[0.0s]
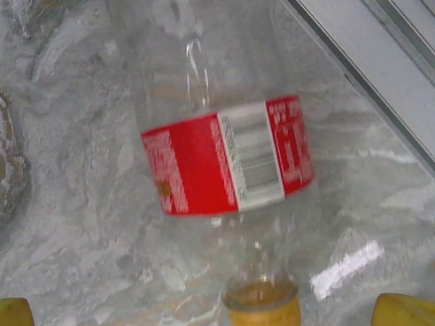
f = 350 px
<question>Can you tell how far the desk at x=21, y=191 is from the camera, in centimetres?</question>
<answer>About 18 centimetres.</answer>
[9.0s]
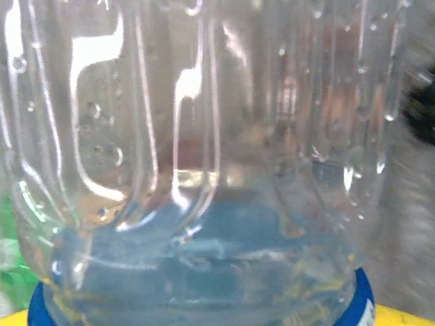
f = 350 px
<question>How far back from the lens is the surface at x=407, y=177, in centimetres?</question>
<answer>About 34 centimetres.</answer>
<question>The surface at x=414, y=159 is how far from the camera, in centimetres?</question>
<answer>About 35 centimetres.</answer>
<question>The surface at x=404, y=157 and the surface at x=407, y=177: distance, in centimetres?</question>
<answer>About 2 centimetres.</answer>
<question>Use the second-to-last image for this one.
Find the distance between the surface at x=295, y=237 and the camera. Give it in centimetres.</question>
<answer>About 17 centimetres.</answer>
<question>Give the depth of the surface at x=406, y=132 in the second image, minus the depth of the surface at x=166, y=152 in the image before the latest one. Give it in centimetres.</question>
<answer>25 centimetres.</answer>
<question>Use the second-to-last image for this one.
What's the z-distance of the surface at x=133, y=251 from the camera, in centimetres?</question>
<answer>About 18 centimetres.</answer>
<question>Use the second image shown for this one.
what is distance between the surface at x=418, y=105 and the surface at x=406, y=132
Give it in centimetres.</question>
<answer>About 5 centimetres.</answer>
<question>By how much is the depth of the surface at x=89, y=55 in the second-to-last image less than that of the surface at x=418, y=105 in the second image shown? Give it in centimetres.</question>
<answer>16 centimetres.</answer>
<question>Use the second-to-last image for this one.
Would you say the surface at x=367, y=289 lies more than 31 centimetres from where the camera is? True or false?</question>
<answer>False.</answer>
